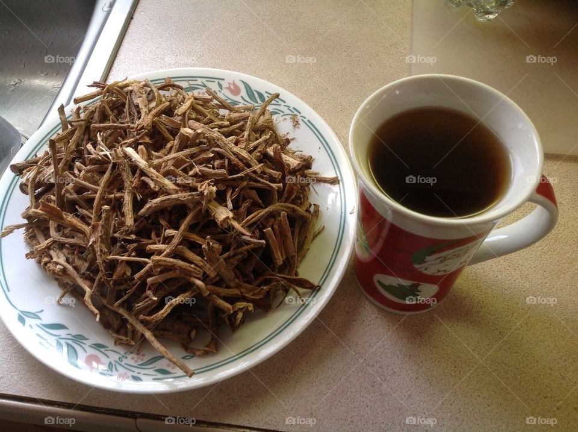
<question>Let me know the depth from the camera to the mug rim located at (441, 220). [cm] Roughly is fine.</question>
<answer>23 cm, roughly.</answer>
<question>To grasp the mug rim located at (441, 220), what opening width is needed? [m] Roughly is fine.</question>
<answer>About 0.08 m, judging by the image.</answer>
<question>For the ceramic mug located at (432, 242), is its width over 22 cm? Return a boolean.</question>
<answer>false</answer>
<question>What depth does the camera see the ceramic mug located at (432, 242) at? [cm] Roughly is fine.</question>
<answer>Around 25 cm.</answer>
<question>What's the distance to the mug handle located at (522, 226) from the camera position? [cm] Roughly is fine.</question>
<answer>27 cm from the camera.</answer>
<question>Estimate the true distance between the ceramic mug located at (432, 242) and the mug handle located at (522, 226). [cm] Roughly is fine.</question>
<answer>~6 cm</answer>
